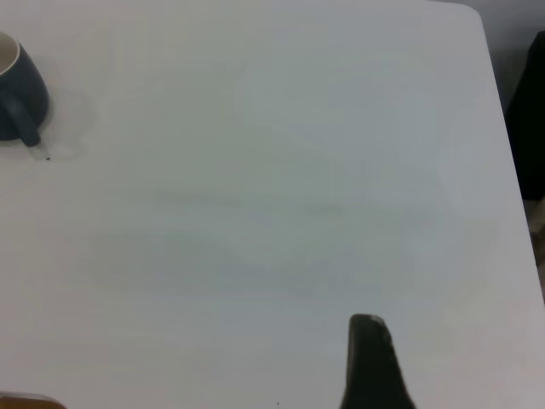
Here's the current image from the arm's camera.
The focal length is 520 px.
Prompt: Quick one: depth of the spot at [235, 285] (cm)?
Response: roughly 48.8 centimetres

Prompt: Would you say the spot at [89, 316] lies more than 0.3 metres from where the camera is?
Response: yes

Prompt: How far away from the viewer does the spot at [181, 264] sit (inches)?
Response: roughly 19.5 inches

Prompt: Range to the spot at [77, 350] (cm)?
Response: roughly 45.0 centimetres

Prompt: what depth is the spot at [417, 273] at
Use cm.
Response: roughly 50.3 centimetres

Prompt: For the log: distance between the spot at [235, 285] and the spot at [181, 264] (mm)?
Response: roughly 56 millimetres

